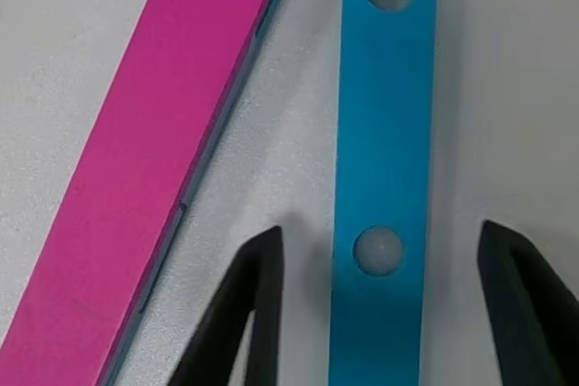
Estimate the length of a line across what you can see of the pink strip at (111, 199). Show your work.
True span ≈ 2.1 cm
Edges: (70, 182), (176, 227)
Span in pixels = sqrt((176 - 70)^2 + (227 - 182)^2) = 115 px
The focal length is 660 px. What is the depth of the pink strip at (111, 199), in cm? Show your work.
Depth = focal length * true span / span in pixels = 660 * 2.1 / 115 = 12.1 cm
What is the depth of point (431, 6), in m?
0.123
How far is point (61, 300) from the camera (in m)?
0.122
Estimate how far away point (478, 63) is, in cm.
13.0
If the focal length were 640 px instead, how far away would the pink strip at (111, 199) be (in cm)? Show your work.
Depth = focal length * true span / span in pixels = 640 * 2.1 / 115 = 11.7 cm
